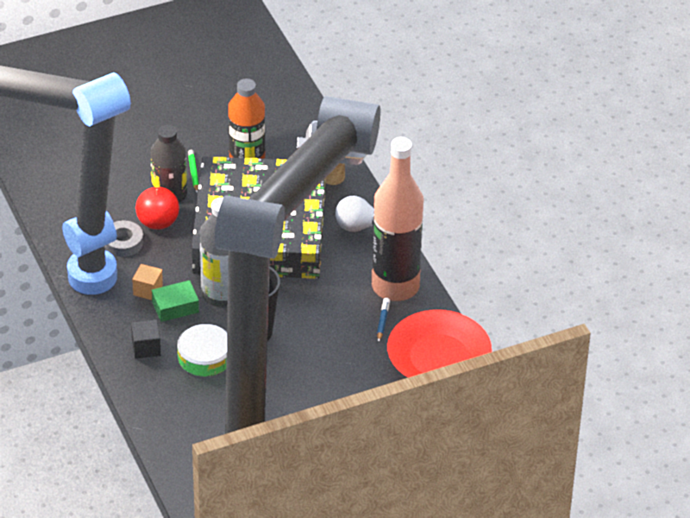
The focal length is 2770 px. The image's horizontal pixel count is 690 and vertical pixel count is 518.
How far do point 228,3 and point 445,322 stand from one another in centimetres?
86.7

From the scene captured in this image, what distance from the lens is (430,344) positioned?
4.309 m

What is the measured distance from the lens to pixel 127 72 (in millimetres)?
4759

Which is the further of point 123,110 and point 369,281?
point 369,281

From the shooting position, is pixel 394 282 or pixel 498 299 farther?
pixel 498 299

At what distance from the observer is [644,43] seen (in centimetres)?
608.2

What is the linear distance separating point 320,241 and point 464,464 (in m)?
0.558

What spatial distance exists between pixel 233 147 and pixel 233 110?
7.7 centimetres

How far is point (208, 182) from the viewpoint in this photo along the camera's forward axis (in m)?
4.483

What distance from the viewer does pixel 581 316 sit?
18.010 feet

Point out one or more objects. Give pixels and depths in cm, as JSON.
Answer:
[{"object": "bottle", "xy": [169, 162], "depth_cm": 446.1}]

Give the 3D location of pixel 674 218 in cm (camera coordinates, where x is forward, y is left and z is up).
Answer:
(569.1, -67.7, 8.2)

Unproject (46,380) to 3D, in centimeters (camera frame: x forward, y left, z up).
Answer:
(534.5, 57.6, -23.4)

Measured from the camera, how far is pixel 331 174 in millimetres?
4551

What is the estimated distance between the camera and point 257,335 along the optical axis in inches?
147.36

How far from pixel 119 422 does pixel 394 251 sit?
50.3cm

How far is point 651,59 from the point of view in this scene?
19.835ft

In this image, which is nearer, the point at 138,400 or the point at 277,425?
the point at 277,425
